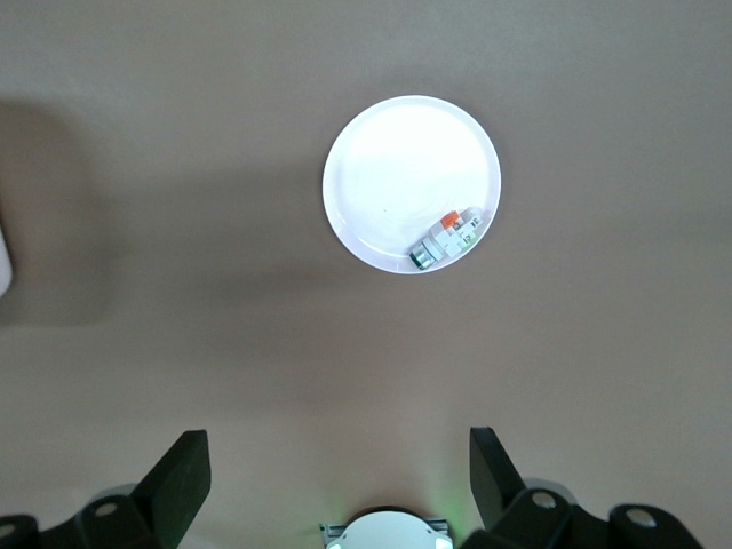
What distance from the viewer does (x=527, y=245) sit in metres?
0.496

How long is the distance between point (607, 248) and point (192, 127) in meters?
0.471

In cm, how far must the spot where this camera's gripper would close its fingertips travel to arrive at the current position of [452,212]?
35.6

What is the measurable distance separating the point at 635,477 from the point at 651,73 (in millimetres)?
522

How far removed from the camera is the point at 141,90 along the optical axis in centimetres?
44.4

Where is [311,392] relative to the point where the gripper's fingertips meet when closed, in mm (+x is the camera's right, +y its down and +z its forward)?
(-62, 90, 404)

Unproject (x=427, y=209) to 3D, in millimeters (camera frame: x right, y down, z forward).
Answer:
(63, -72, 481)

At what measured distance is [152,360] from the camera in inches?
21.79

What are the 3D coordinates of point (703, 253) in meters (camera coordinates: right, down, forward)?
(0.380, -0.026, 0.497)

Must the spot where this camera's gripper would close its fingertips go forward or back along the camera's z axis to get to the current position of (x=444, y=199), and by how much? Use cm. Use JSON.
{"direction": "forward", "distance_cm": 31.3}

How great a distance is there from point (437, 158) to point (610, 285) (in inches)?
9.97

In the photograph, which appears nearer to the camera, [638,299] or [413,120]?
[413,120]

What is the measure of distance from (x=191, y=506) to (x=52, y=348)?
0.537 meters

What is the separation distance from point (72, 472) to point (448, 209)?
2.066 ft

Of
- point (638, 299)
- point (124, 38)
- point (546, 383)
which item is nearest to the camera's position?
point (124, 38)

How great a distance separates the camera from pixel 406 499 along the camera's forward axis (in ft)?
2.067

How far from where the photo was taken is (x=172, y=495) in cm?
12.1

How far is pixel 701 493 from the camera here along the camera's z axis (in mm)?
620

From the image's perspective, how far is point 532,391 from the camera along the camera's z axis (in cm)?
56.4

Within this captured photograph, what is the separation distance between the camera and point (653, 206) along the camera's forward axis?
0.479 metres

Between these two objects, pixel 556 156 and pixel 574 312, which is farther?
pixel 574 312

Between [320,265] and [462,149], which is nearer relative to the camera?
[462,149]

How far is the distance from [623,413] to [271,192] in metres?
0.524

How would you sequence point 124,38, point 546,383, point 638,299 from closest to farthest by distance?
point 124,38, point 638,299, point 546,383

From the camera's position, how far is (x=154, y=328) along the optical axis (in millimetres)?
538

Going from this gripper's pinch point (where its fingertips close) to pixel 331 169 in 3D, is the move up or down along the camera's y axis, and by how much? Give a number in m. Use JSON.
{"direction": "up", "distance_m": 0.170}

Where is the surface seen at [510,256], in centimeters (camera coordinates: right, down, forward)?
(16.1, -2.2, 50.2)
